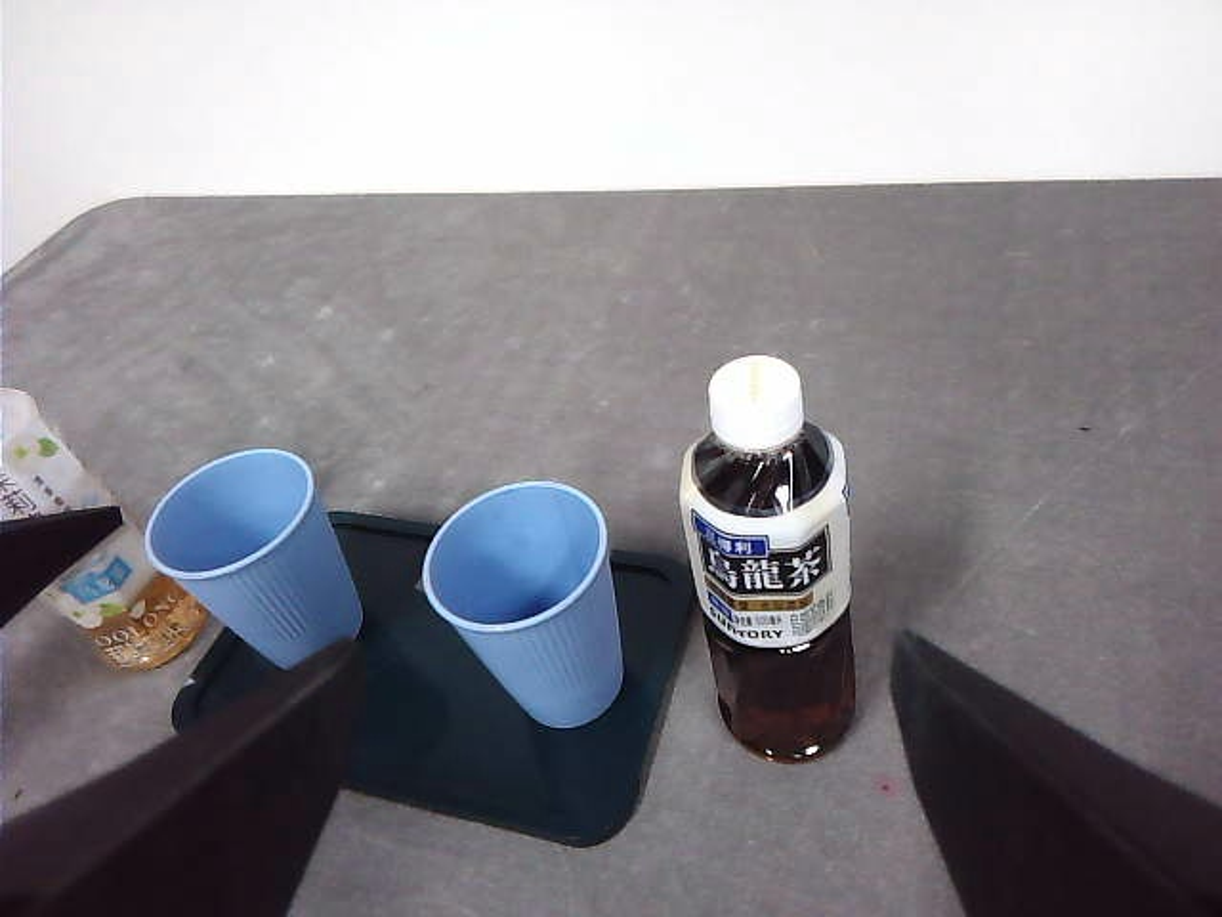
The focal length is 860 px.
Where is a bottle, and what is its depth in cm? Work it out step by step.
Position in the image: (766, 478)
Opposite edges: (693, 562), (849, 555)
Apparent size = sqrt((849 - 693)**2 + (562 - 555)**2) = 156 px
True size ~ 5.6 cm
Distance = focal length * true size / apparent size = 860 * 5.6 / 156 = 30.9 cm
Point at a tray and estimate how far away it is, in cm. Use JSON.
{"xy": [443, 744], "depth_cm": 43.2}
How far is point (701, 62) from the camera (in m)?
0.692
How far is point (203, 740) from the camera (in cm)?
9.1
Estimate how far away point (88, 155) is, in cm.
91.4
